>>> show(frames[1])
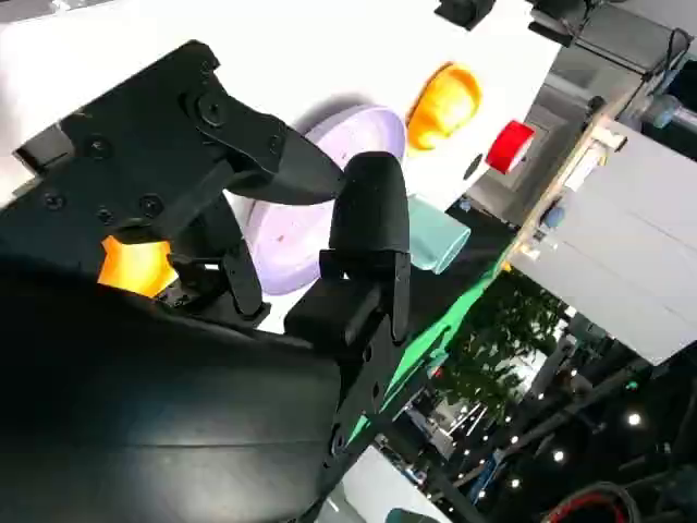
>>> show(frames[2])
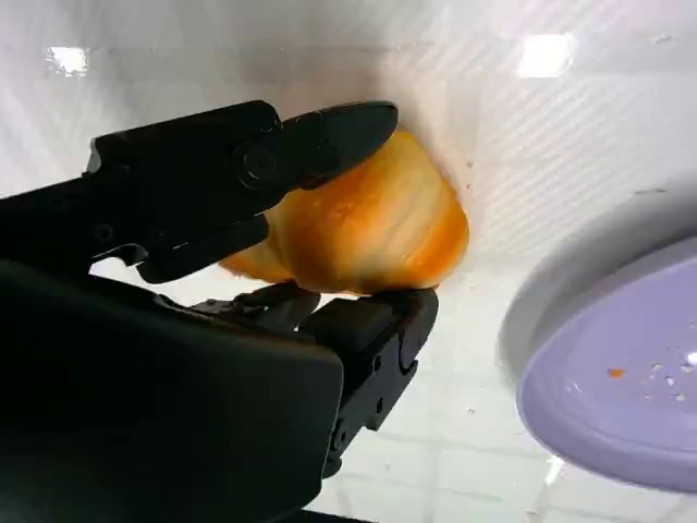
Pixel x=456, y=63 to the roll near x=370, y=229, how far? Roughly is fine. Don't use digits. Six centimetres
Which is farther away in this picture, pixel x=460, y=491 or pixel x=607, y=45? Pixel x=460, y=491
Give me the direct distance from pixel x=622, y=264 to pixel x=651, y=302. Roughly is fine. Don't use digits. Two centimetres
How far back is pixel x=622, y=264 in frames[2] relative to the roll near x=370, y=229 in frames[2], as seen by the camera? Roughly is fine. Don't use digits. Four centimetres
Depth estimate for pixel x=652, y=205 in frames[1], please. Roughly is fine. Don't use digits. Two hundred ten centimetres
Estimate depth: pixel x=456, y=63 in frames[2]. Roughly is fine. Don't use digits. Fourteen centimetres
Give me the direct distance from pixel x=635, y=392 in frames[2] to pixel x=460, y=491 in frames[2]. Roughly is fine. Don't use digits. Nineteen centimetres
